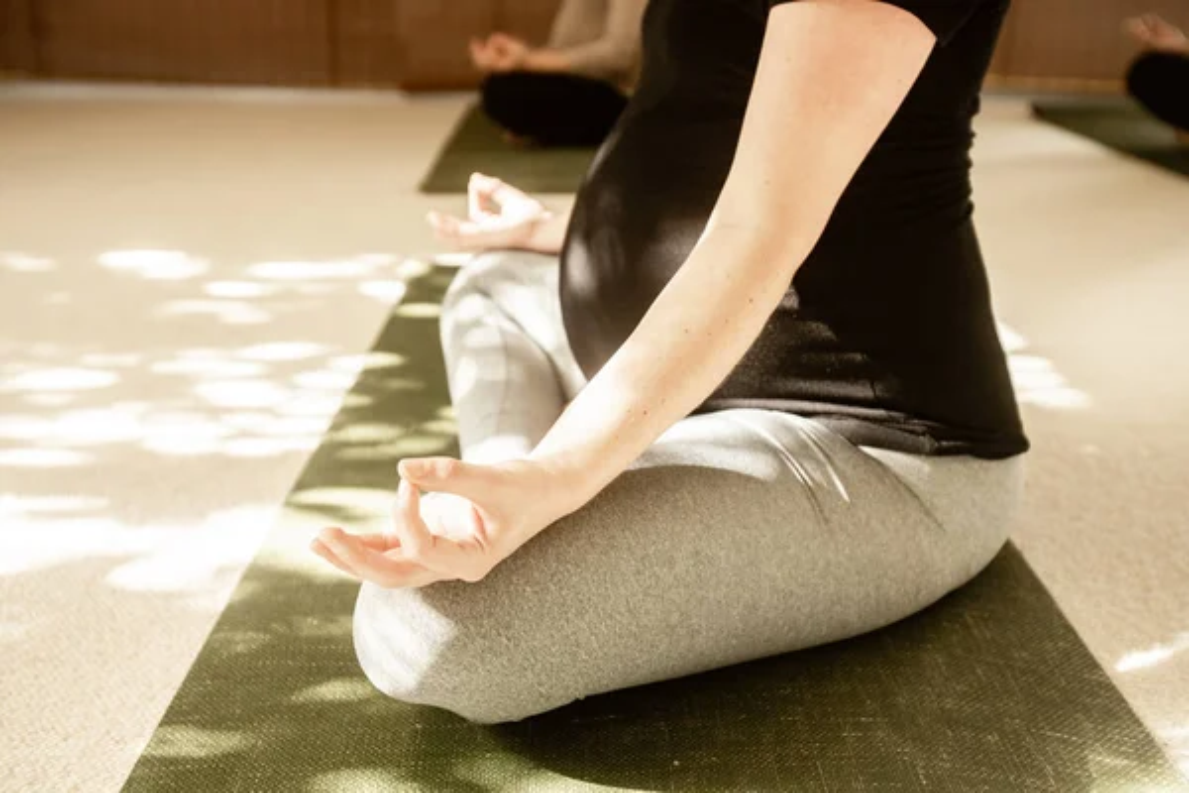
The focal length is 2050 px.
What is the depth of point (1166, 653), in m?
2.050
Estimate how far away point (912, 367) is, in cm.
189.8
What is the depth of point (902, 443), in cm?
191.8
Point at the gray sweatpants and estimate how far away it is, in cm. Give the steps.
Position in the image: (664, 532)
Edges: (361, 591), (1009, 520)
Span in the image = √((1009 − 361)² + (591 − 520)²) = 652 px
Actual span ≈ 58.0 cm
Depth = focal length × actual span ÷ span in the image = 2050 × 58.0 ÷ 652 = 182.4 cm
